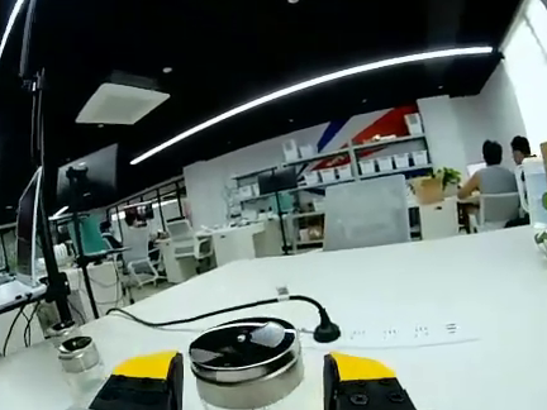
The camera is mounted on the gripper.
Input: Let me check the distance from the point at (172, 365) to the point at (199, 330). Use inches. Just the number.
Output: 14.8
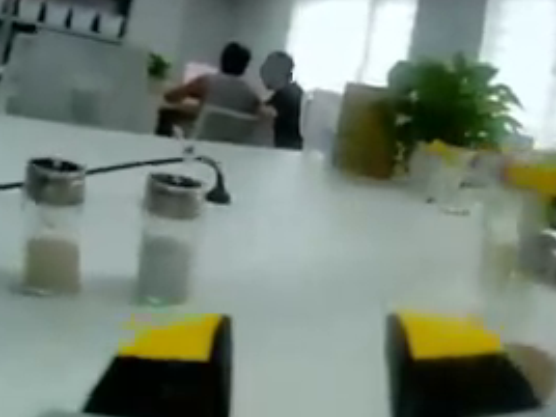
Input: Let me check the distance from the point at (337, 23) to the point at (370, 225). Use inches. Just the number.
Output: 139.9
